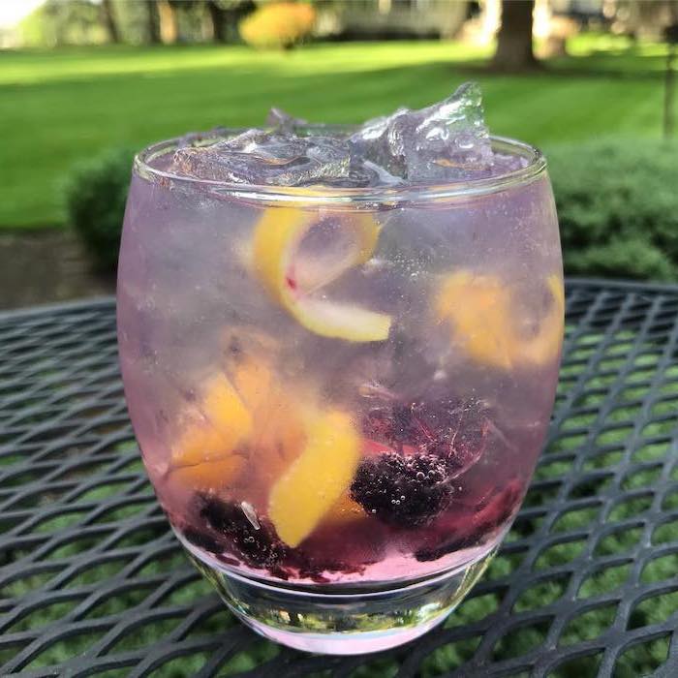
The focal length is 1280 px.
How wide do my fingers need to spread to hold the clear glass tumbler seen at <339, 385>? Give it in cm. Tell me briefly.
Close to 8.5 cm.
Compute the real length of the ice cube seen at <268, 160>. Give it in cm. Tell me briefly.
Somewhere around 3.6 cm.
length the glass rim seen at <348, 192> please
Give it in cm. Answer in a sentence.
It's about 7.7 cm long.
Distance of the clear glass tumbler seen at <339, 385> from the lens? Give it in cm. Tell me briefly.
Approximately 24.4 cm.
